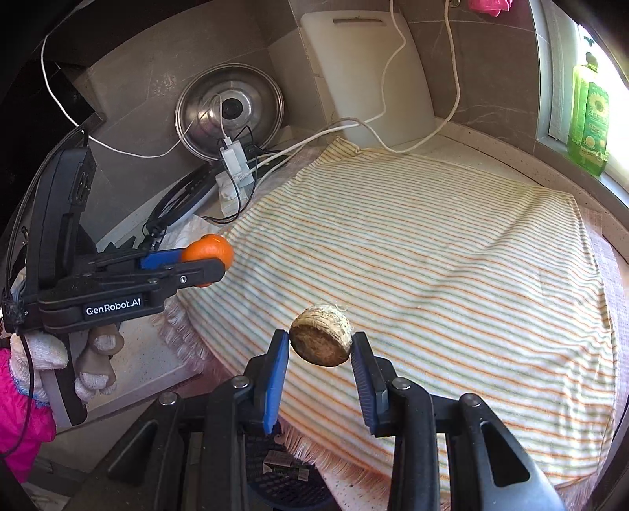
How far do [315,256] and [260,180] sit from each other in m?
0.306

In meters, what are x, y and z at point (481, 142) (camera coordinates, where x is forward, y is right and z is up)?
(0.417, 0.392, 0.310)

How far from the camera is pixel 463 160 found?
1.372ft

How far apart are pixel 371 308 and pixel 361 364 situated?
0.502 feet

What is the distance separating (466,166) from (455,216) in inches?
6.60

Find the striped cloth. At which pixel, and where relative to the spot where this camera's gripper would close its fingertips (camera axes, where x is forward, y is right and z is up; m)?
(451, 275), offset (0.108, 0.147, 0.034)

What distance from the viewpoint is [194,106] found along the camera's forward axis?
491mm

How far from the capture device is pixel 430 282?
0.241 meters

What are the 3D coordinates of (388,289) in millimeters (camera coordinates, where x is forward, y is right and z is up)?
(251, 76, -17)

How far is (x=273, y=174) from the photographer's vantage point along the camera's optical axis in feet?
1.699

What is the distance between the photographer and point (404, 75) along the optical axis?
16.76 inches

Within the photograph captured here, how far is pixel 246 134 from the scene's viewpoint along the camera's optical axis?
0.586 meters

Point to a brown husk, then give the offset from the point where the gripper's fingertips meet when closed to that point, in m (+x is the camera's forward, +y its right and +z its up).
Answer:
(322, 341), offset (-0.014, 0.002, 0.003)

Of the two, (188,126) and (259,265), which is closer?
(259,265)

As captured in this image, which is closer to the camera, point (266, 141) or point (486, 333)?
point (486, 333)

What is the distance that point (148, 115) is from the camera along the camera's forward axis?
45.8 cm

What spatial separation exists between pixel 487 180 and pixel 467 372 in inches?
14.15

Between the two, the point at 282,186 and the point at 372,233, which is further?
the point at 282,186

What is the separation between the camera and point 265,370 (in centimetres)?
8.4
